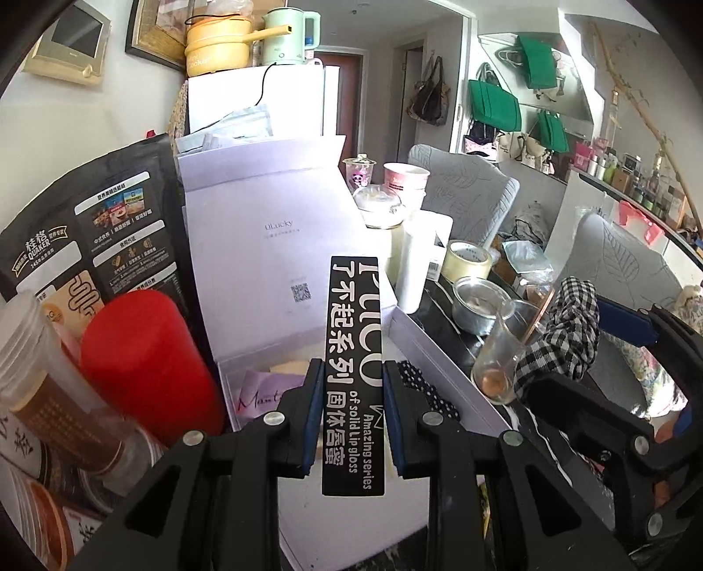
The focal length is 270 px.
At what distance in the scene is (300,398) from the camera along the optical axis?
0.091m

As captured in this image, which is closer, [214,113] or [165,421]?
[165,421]

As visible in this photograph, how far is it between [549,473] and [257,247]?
31.5 cm

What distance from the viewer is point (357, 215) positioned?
0.353m

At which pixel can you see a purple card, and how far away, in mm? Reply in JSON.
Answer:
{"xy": [259, 393], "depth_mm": 226}

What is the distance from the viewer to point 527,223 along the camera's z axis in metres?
1.648

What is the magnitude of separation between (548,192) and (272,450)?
234.4 centimetres

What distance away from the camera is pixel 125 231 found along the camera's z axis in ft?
0.617

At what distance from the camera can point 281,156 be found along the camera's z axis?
318 mm

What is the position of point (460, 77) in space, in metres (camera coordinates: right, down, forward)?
(0.759, -1.518, 1.279)

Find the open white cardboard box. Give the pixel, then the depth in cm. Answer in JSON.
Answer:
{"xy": [444, 365], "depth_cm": 27.6}

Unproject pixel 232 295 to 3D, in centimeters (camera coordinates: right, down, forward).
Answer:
(-12.6, -0.2, 27.1)

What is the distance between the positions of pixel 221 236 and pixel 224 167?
0.312 ft

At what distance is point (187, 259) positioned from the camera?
26.7cm

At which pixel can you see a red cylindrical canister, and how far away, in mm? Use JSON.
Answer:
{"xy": [145, 360], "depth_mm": 142}

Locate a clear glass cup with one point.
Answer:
[505,352]

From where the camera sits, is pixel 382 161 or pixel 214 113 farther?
pixel 382 161

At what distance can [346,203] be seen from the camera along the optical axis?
35.4 centimetres

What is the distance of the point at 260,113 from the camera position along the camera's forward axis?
38.8cm

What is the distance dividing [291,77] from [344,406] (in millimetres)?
952
